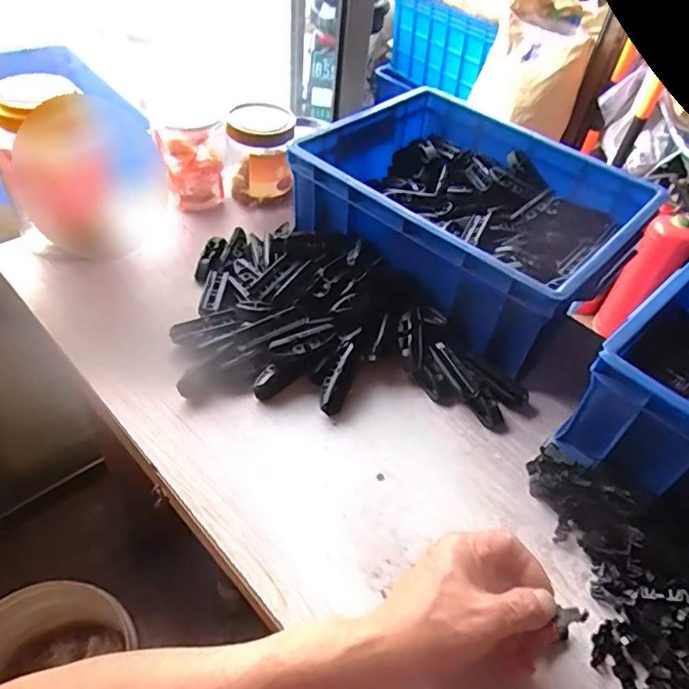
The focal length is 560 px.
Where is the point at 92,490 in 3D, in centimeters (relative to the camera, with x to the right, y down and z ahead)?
(-55.4, 32.2, 122.2)

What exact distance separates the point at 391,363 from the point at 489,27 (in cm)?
174.0

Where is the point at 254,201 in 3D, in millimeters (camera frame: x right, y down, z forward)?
(-119, -188, 731)

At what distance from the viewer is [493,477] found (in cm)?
48.8

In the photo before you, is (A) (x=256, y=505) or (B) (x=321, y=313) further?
(B) (x=321, y=313)

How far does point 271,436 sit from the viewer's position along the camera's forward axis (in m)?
0.50

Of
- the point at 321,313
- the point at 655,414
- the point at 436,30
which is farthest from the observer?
the point at 436,30

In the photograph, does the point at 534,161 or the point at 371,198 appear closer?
the point at 371,198

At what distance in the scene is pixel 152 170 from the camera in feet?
2.26

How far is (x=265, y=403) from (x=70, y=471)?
0.89 metres

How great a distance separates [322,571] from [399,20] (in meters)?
2.34

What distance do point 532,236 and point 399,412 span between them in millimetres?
273

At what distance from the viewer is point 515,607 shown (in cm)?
33.6

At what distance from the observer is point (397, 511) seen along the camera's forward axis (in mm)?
456

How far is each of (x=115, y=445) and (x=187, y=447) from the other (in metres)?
0.85

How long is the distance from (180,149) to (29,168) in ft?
0.54

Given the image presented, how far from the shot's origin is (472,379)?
53.7 centimetres

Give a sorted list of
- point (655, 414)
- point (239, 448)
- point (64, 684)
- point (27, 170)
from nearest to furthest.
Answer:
1. point (64, 684)
2. point (655, 414)
3. point (239, 448)
4. point (27, 170)

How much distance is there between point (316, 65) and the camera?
2140mm

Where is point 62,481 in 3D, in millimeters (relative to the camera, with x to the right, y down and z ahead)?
(-612, 297, 1207)

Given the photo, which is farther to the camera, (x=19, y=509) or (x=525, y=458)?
(x=19, y=509)

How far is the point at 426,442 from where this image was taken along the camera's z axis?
0.50 m

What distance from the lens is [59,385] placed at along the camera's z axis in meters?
1.13
